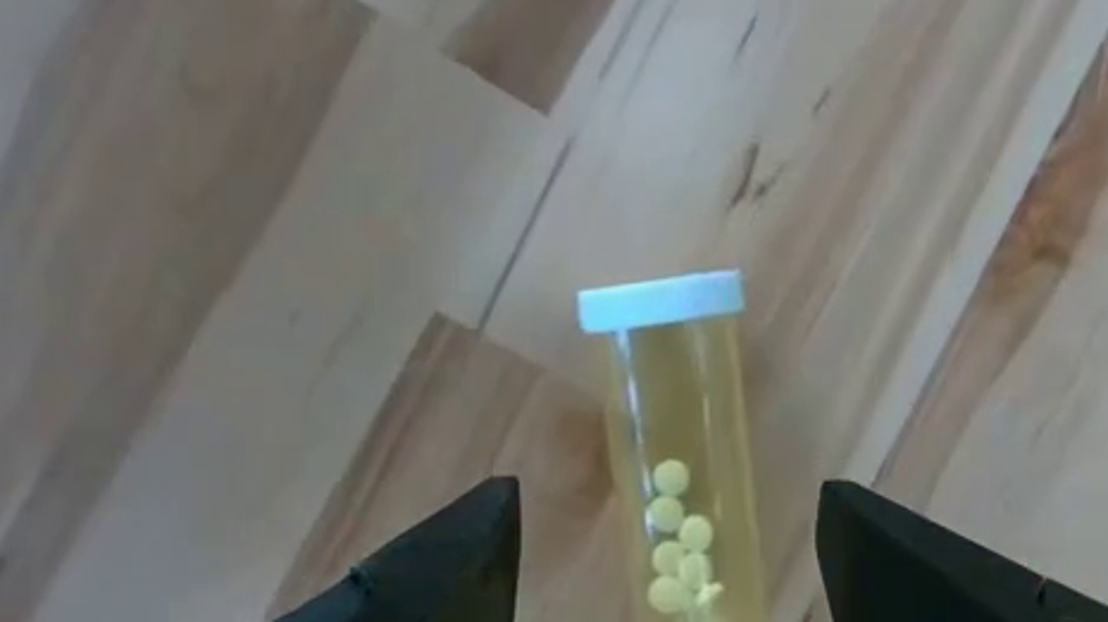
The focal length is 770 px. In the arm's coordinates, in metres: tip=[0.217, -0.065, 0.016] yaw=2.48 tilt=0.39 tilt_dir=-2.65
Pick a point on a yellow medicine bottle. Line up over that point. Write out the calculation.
Yellow medicine bottle: pixel (685, 484)
Going straight down, the gripper lands at: (643, 490)
Gap right in the image ≈ 0.007 m
Gap up in the image ≈ 0.001 m
Image right, in the arm's axes = (cos(yaw), sin(yaw)) = (cos(2.48), sin(2.48)) = (-0.789, 0.614)
Image up, in the arm's axes = (-sin(yaw), cos(yaw)) = (-0.614, -0.789)
Move = gap right × image right + gap up × image up = 0.007 × (-0.789, 0.614) + 0.001 × (-0.614, -0.789) = (-0.006, 0.004) m
Goal = tip + move = (0.217, -0.065) + (-0.006, 0.004) = (0.211, -0.061) m
Distance to move = √((-0.006)² + 0.004²) = 0.007 m
Lined up before the move (within 0.02 m)? 0.007 < 0.02, so yes
